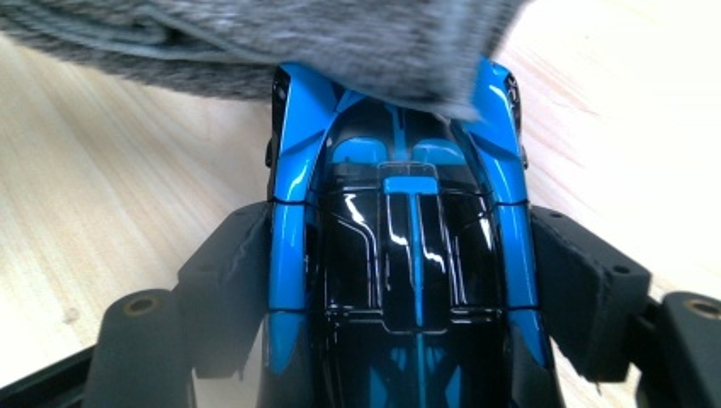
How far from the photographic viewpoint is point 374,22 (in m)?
0.097

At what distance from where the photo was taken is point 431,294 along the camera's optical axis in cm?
7.4

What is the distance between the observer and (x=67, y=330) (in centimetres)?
14.6

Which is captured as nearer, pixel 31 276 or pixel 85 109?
pixel 31 276

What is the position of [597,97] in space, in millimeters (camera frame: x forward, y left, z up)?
(206, -133, 59)

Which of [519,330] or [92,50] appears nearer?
[519,330]

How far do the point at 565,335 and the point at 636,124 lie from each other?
0.603 ft

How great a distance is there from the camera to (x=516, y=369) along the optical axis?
72 mm

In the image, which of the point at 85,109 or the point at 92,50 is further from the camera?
the point at 85,109

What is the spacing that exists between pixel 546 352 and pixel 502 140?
0.046 meters

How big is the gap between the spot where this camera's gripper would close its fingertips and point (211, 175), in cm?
10.4

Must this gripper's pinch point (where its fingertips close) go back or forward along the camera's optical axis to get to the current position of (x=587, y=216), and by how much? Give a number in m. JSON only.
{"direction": "forward", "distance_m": 0.064}

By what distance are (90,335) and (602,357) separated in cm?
17.2

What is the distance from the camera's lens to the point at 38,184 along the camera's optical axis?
0.560 ft

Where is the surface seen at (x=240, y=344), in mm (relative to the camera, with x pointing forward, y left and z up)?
(69, 22, -26)

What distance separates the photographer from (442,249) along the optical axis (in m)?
0.076

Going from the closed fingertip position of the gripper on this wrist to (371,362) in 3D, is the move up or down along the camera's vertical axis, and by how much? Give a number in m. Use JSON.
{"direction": "down", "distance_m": 0.025}

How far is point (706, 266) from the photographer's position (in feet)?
0.553

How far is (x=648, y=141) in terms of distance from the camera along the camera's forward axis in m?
0.195

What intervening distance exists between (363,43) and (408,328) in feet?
0.217

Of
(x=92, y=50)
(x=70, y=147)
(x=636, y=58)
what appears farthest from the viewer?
(x=636, y=58)

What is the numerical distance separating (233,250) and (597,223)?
174 millimetres

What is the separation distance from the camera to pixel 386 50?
86 mm

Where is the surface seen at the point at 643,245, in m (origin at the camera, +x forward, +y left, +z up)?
(0.171, -0.133, -0.020)

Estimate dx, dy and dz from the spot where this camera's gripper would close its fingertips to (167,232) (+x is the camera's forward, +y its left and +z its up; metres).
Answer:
(0.052, 0.094, -0.006)

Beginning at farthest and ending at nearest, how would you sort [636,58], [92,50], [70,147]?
[636,58] > [70,147] > [92,50]

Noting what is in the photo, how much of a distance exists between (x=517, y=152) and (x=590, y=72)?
0.573 ft
